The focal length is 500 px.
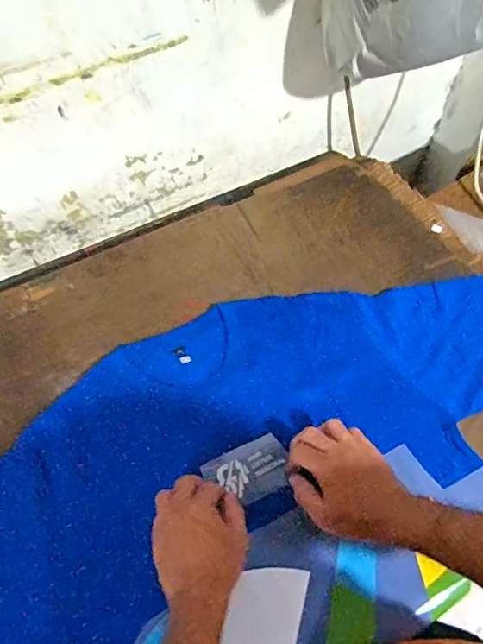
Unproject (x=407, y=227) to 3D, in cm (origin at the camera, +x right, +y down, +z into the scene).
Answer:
(25.9, -14.7, 77.6)

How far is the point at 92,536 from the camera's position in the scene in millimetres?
563

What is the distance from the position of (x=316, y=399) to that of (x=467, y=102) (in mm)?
746

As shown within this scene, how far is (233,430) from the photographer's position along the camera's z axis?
0.620 metres

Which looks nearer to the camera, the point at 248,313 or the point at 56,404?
the point at 56,404

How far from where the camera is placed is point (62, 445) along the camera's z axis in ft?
1.982

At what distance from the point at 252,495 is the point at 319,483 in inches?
3.75

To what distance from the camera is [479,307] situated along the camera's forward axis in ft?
2.256

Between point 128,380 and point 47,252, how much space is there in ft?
0.934

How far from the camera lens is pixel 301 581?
1.756 feet

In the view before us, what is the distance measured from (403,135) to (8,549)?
39.54 inches

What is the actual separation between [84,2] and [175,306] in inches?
14.46

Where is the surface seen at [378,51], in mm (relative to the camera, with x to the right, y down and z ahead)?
(165, -325, 600)

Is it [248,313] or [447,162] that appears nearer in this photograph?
[248,313]

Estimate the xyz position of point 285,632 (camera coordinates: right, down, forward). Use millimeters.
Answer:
(46, 320, 514)

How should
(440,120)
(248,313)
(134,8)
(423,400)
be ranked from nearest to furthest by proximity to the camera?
(134,8)
(423,400)
(248,313)
(440,120)

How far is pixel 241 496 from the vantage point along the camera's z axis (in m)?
0.578

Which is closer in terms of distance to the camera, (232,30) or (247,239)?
(232,30)

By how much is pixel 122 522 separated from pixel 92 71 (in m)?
0.530

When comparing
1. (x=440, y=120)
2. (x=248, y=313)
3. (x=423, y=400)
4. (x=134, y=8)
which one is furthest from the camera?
(x=440, y=120)

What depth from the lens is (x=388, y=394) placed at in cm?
62.6

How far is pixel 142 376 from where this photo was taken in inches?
25.56

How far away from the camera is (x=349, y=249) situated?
0.759m
